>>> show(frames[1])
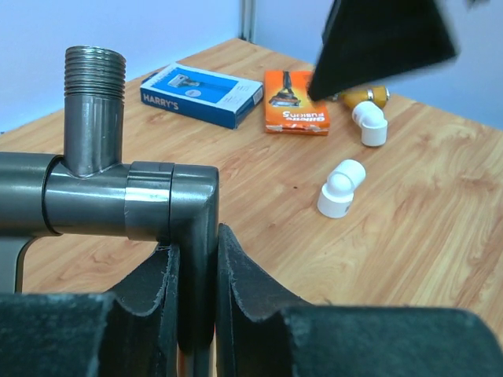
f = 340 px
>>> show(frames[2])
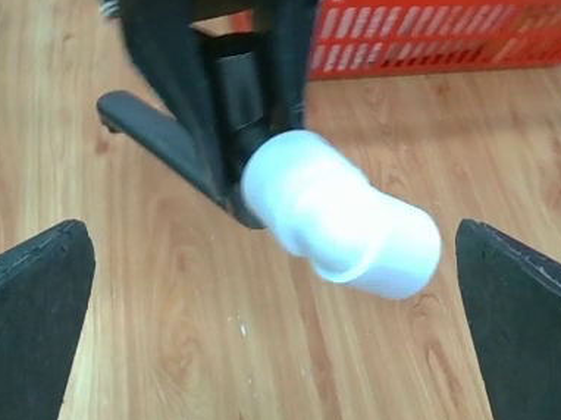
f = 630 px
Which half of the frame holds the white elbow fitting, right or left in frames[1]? right
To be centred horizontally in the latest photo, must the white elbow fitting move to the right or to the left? left
